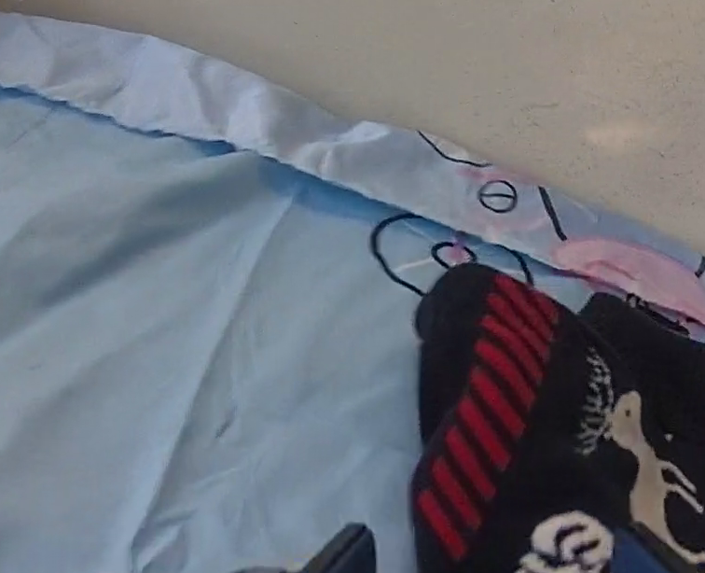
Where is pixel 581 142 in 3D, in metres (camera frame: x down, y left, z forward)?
(-0.085, -0.127, 0.377)

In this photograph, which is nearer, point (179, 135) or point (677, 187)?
point (179, 135)

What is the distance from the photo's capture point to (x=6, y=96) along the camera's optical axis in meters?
0.321

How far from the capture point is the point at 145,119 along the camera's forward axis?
328 millimetres

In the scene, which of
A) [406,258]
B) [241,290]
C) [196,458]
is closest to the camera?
[196,458]

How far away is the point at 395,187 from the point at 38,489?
0.225 m

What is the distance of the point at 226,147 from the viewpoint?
0.321m

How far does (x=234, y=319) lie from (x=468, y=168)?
18.2cm

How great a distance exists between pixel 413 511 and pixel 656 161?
0.275 m

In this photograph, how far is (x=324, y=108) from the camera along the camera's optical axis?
0.393m

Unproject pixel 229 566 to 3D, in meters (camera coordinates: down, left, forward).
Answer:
(0.076, 0.037, 0.182)

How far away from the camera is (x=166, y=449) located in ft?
0.670

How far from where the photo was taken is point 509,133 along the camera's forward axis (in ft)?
1.262

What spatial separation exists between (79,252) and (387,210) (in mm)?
149

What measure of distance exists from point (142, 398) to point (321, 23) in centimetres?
23.6

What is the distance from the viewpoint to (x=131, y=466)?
0.197 m

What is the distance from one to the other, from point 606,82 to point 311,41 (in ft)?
0.536

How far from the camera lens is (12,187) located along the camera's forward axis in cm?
25.8

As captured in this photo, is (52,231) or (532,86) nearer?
(52,231)

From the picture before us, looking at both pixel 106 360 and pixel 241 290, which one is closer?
pixel 106 360

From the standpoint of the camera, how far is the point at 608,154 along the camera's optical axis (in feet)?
1.244

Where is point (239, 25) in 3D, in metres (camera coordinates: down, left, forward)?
(-0.147, 0.069, 0.371)

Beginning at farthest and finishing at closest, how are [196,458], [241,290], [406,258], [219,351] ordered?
[406,258]
[241,290]
[219,351]
[196,458]
